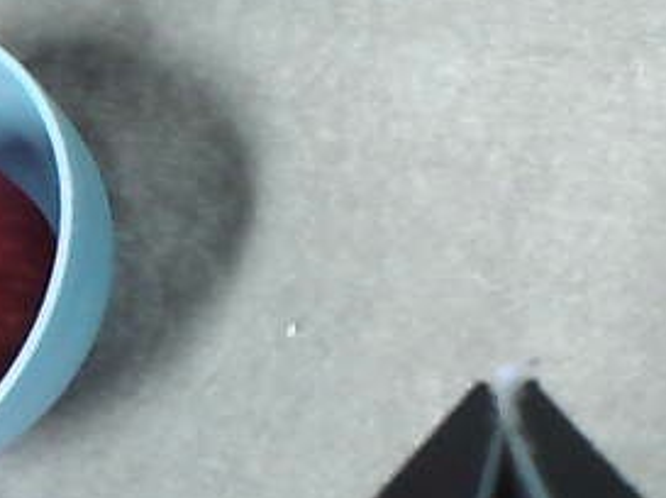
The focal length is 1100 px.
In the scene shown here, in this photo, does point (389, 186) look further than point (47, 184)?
No

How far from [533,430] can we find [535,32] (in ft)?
0.652

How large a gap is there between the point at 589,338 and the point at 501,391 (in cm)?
15.4

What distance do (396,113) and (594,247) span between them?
6.7cm

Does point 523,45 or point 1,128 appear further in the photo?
point 1,128

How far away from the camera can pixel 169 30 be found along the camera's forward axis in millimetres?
331

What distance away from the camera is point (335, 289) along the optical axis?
295 millimetres

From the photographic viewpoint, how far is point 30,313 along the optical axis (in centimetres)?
28.0

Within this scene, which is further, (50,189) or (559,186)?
(50,189)

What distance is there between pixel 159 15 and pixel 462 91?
0.096 m

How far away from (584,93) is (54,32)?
161mm

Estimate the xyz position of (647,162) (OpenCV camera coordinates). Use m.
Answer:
(0.080, -0.022, 0.274)

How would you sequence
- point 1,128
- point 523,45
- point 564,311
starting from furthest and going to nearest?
point 1,128 > point 523,45 > point 564,311

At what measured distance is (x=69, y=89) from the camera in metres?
0.338

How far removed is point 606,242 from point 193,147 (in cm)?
12.0

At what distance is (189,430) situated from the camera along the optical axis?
0.300 m

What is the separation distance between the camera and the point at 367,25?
1.017 ft

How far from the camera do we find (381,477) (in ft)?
0.916

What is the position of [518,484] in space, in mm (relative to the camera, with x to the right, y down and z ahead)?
(18, 23, 106)

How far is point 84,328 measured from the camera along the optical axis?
284mm

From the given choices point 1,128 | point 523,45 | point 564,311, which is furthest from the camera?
point 1,128

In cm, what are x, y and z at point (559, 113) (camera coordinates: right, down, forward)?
(6.0, -3.6, 28.5)

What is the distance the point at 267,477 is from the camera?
0.951ft
